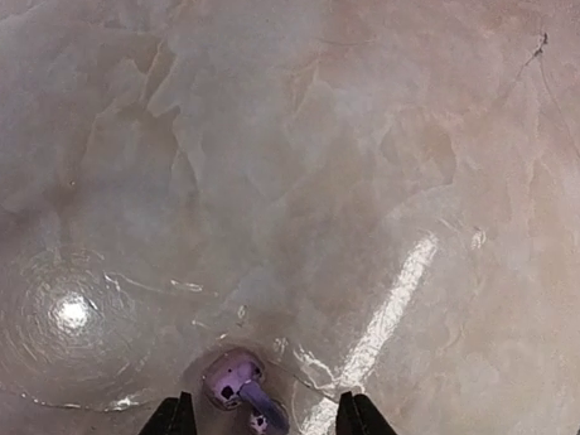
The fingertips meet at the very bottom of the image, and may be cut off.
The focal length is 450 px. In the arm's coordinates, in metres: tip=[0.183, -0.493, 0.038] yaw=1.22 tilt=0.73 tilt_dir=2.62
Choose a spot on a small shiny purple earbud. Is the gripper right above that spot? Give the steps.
Small shiny purple earbud: at (231, 380)
Going straight down, the gripper lands at: (252, 396)
Gap right in the image ≈ -0.006 m
Gap up in the image ≈ 0.005 m
Image right, in the arm's axes = (cos(yaw), sin(yaw)) = (cos(1.22), sin(1.22)) = (0.344, 0.939)
Image up, in the arm's axes = (-sin(yaw), cos(yaw)) = (-0.939, 0.344)
Move = gap right × image right + gap up × image up = -0.006 × (0.344, 0.939) + 0.005 × (-0.939, 0.344) = (-0.007, -0.004) m
Target = tip + move = (0.183, -0.493) + (-0.007, -0.004) = (0.176, -0.497) m
Length of the move = √((-0.007)² + (-0.004)²) = 0.008 m
Lined up (within 0.02 m)? 0.008 < 0.02, so yes
